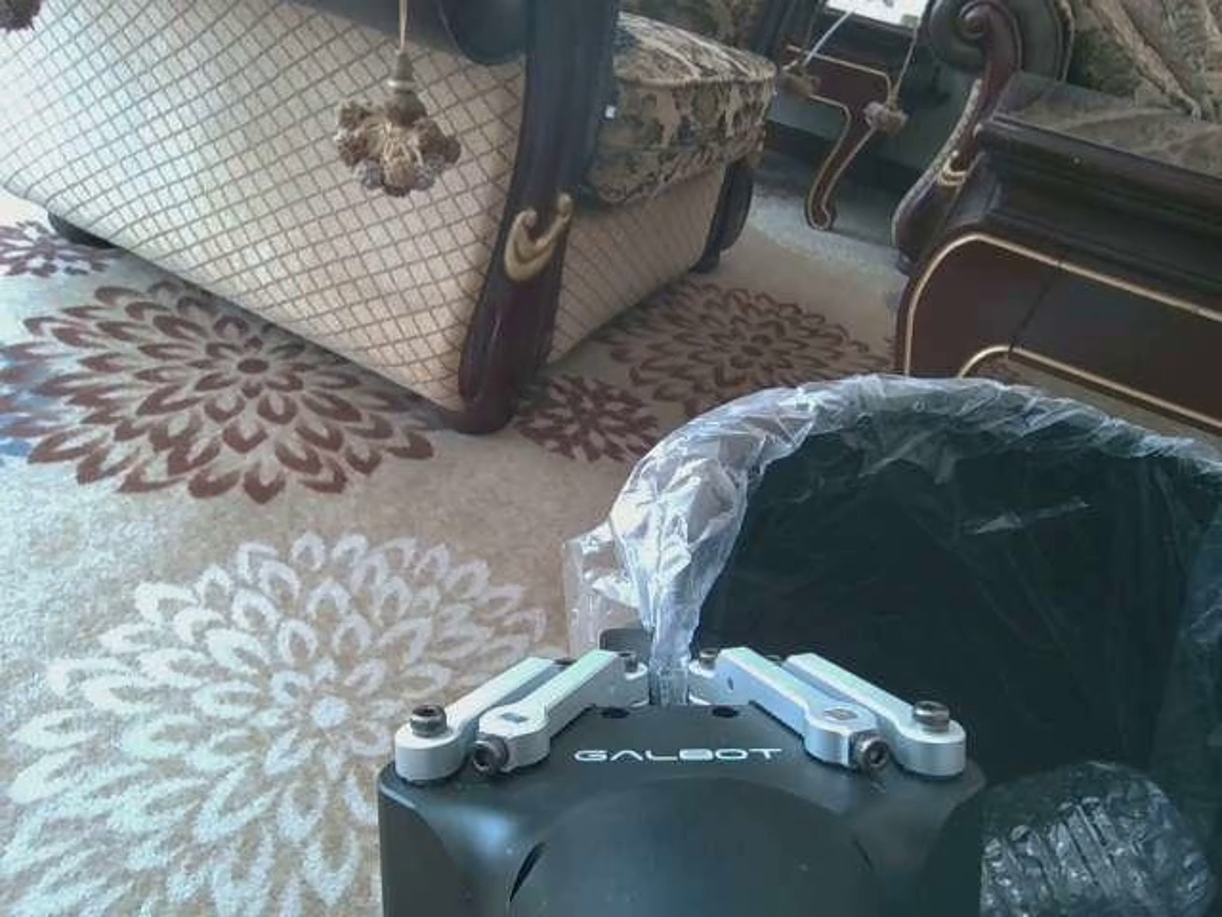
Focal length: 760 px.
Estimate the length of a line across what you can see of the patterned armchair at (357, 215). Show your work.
Real span: about 118.9 cm
Opposite edges: (58, 215), (743, 215)
Span in pixels = 743 - 58 = 685 px
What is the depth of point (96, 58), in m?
0.931
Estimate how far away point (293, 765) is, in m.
0.597
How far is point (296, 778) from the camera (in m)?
0.590
